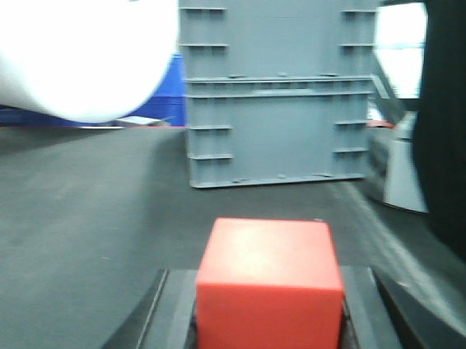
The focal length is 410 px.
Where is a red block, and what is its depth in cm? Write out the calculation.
Position in the image: (272, 290)
Opposite edges: (197, 305), (341, 309)
Apparent span = √((341 - 197)² + (309 - 305)²) = 144 px
Physical span ≈ 3.2 cm
Distance from the camera = focal length · physical span / apparent span = 410 · 3.2 / 144 = 9.1 cm
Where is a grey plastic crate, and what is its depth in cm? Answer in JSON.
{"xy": [258, 39], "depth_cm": 80.4}
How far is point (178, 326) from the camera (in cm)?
8.6
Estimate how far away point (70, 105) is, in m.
1.202
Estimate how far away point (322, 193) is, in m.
0.864
